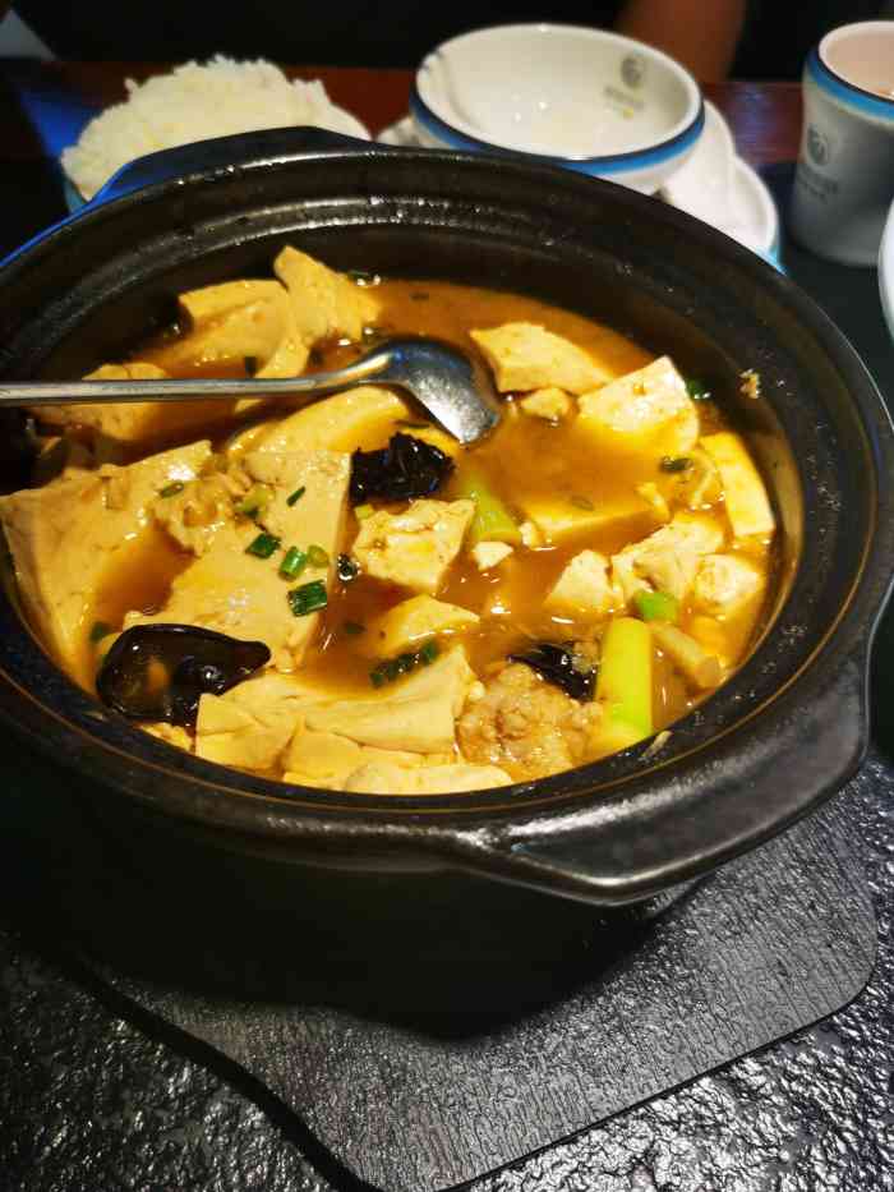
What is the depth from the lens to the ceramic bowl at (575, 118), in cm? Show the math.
Opposite edges: (418, 67), (703, 129)
Actual span across the view ~ 12.6 cm
Span in pixels = sqrt((703 - 418)**2 + (129 - 67)**2) = 292 px
Focal length ~ 930 px
Depth = focal length * actual span / span in pixels = 930 * 12.6 / 292 = 40.1 cm
